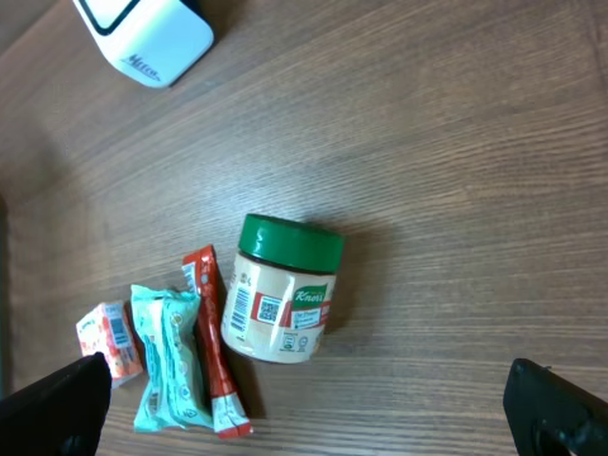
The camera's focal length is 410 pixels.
If the image gets a direction arrow showing which way the white barcode scanner must move to reach the gripper, does it point right or left? Answer: Right.
Suppose the picture is reflected across a vertical line. Would the white barcode scanner then sit to the left or right of the round green lid? Answer: Right.
If y coordinates were measured upward from the bottom edge of the photo, which of the round green lid or the white barcode scanner would have the smaller y? Answer: The round green lid.
